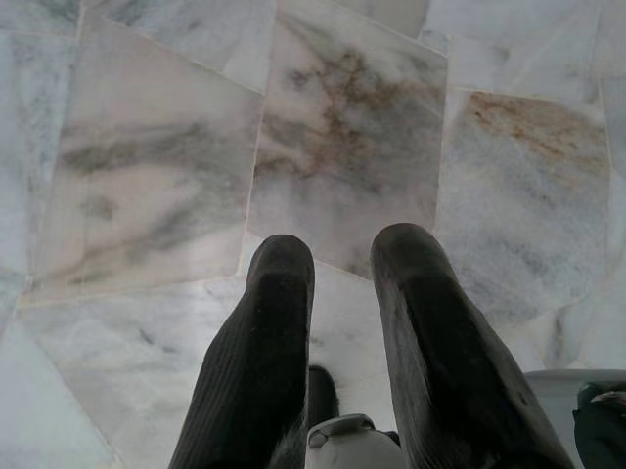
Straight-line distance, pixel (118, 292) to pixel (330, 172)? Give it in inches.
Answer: 15.4
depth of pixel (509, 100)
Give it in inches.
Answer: 28.1
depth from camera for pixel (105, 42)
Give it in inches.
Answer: 25.8
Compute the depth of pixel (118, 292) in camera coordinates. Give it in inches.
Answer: 24.6
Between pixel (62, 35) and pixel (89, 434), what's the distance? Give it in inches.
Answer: 25.3
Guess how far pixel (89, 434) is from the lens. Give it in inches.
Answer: 23.8
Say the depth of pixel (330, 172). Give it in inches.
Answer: 26.3
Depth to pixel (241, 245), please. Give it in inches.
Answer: 25.4
